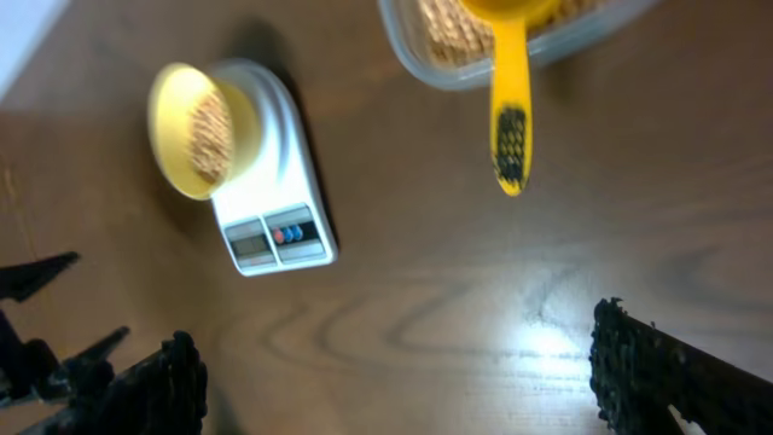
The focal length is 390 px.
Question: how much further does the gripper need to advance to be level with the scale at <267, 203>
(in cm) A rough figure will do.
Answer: 30 cm

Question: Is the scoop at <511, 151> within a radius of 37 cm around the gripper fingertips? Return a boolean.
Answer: true

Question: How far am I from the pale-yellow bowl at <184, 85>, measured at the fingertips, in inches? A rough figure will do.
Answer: 14 in

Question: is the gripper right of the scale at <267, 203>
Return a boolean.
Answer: true

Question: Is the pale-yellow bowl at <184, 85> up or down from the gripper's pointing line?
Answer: up

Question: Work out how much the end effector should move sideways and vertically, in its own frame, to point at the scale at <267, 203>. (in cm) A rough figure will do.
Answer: 12 cm to the left; 9 cm down

